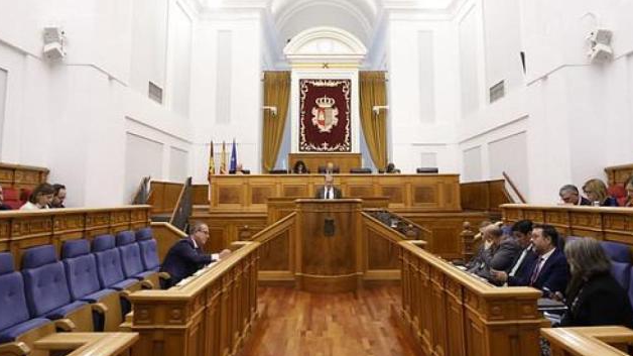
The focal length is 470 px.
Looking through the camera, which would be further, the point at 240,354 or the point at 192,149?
the point at 192,149

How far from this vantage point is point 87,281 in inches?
140

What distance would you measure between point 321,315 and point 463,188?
238 inches

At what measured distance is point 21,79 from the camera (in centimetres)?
586

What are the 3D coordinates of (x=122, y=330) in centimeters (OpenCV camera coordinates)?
(-97, 76, 244)

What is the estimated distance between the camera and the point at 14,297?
8.84 feet

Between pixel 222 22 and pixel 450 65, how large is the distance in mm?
5830

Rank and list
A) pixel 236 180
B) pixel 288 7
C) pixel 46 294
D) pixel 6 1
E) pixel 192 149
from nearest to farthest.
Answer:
pixel 46 294, pixel 6 1, pixel 236 180, pixel 192 149, pixel 288 7

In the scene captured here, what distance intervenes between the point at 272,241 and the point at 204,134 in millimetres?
5638

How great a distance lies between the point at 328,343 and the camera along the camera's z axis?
13.2 ft

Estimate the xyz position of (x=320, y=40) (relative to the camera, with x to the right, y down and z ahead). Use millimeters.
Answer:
(154, -5504, 18401)

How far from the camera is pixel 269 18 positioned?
42.2 feet

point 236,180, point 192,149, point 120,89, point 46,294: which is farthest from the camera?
point 192,149

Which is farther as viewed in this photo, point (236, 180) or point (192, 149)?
point (192, 149)

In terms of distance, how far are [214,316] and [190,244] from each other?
1.23 m

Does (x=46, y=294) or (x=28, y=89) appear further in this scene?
(x=28, y=89)

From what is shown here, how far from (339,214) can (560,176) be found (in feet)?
9.86

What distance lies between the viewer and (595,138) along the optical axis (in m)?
6.01

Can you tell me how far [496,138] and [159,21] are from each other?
690 cm

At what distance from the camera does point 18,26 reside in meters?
5.68

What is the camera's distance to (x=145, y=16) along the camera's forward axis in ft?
27.2

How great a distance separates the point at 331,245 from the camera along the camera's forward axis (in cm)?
606

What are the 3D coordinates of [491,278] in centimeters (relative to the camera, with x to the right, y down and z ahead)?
(133, 76, 361)
